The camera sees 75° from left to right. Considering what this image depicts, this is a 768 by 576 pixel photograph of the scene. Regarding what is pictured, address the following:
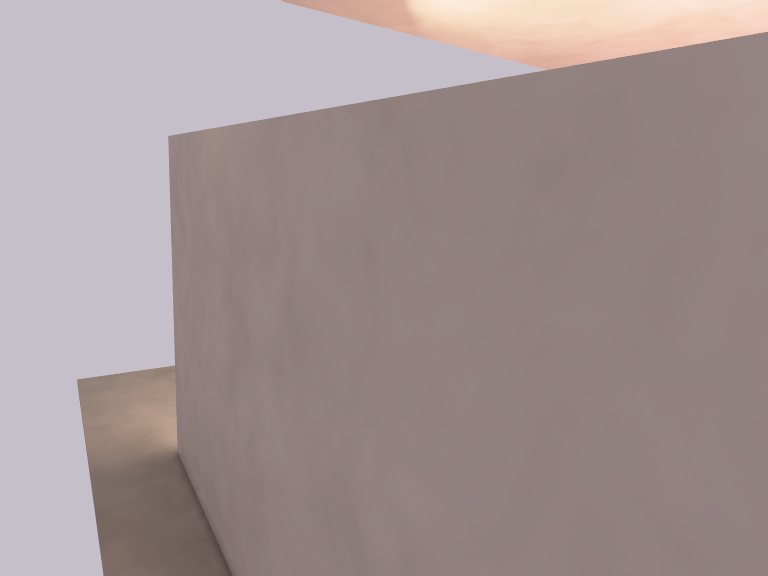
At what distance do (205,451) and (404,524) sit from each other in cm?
167.2

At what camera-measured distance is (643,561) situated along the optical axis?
56.6cm

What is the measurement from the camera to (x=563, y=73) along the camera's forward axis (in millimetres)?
611

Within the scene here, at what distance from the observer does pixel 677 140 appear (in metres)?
0.506

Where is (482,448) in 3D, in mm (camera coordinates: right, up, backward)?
(152, -248, -775)

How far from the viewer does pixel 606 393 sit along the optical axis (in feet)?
1.939

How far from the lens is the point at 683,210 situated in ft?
1.658

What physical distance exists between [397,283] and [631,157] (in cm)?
48.1

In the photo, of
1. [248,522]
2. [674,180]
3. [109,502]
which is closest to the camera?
[674,180]

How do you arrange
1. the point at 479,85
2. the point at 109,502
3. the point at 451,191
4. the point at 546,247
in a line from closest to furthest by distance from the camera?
the point at 546,247 < the point at 479,85 < the point at 451,191 < the point at 109,502

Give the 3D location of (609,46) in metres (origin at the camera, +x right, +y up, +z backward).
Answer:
(1.498, 1.604, -3.333)

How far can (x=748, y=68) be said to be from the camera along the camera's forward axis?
45.1cm

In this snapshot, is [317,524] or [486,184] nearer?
[486,184]

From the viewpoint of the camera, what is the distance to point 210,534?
7.610 ft

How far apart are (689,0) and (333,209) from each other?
243.8 centimetres

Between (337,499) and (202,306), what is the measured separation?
1.294 m

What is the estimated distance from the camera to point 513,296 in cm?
70.2

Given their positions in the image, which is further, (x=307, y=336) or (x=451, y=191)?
(x=307, y=336)

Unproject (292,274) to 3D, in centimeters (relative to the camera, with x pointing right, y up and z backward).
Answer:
(-24.7, 3.6, -135.2)

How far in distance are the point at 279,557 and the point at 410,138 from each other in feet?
4.522

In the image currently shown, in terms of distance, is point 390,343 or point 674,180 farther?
point 390,343

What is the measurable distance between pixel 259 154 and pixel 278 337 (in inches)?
21.60

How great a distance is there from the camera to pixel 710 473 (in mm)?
501
